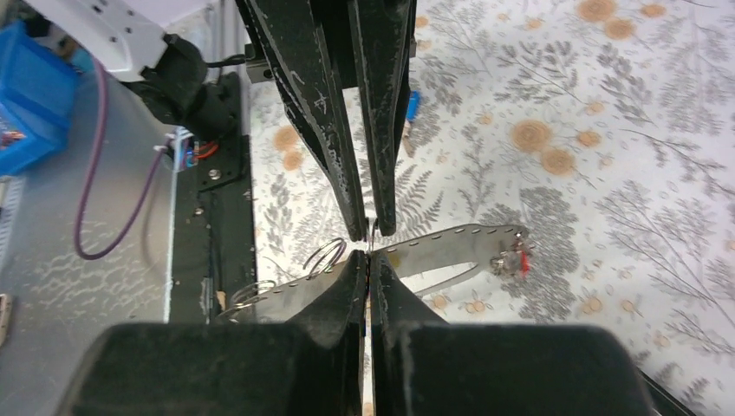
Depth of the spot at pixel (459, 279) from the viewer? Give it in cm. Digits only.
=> 35.9
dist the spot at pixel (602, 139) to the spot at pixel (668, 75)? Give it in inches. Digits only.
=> 3.7
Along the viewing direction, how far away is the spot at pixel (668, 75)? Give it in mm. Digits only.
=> 372
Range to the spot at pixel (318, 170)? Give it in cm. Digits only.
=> 46.8
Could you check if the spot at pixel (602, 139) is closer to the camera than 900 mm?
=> Yes
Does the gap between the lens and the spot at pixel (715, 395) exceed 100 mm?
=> Yes
